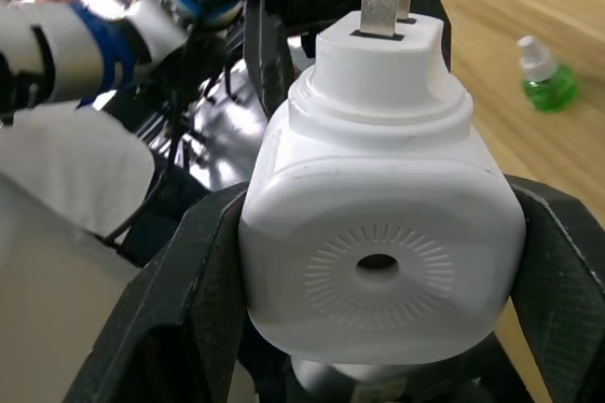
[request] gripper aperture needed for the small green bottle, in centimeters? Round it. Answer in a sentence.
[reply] My estimate is 4 cm.
